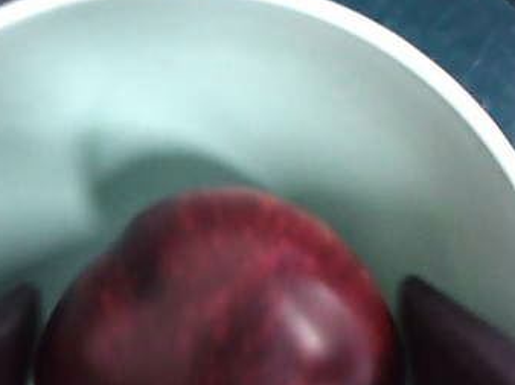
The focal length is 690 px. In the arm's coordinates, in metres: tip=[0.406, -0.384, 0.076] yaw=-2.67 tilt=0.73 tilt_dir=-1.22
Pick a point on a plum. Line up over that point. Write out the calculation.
Plum: pixel (218, 353)
Where the gripper would land: (227, 299)
Offset right in the picture ≈ -0.005 m
Offset up in the picture ≈ -0.011 m
Picture right, in the arm's axes = (cos(yaw), sin(yaw)) = (cos(-2.67), sin(-2.67)) = (-0.891, -0.454)
Picture up, in the arm's axes = (-sin(yaw), cos(yaw)) = (0.454, -0.891)
Move = offset right × picture right + offset up × picture up = -0.005 × (-0.891, -0.454) + (-0.011) × (0.454, -0.891) = (-0.001, 0.012) m
Target = tip + move = (0.406, -0.384) + (-0.001, 0.012) = (0.405, -0.372) m
Distance to move = √((-0.001)² + 0.012²) = 0.012 m
Already lined up (within 0.02 m)? 0.012 < 0.02, so yes
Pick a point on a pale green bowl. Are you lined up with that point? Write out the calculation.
Pale green bowl: pixel (180, 72)
Where the gripper would land: (227, 299)
Offset right in the picture ≈ -0.009 m
Offset up in the picture ≈ 0.046 m
Picture right, in the arm's axes = (cos(yaw), sin(yaw)) = (cos(-2.67), sin(-2.67)) = (-0.891, -0.454)
Picture up, in the arm's axes = (-sin(yaw), cos(yaw)) = (0.454, -0.891)
Move = offset right × picture right + offset up × picture up = -0.009 × (-0.891, -0.454) + 0.046 × (0.454, -0.891) = (0.029, -0.037) m
Target = tip + move = (0.406, -0.384) + (0.029, -0.037) = (0.435, -0.421) m
Distance to move = √(0.029² + (-0.037)²) = 0.047 m
Lined up (within 0.02 m)? 0.047 ≥ 0.02, so no
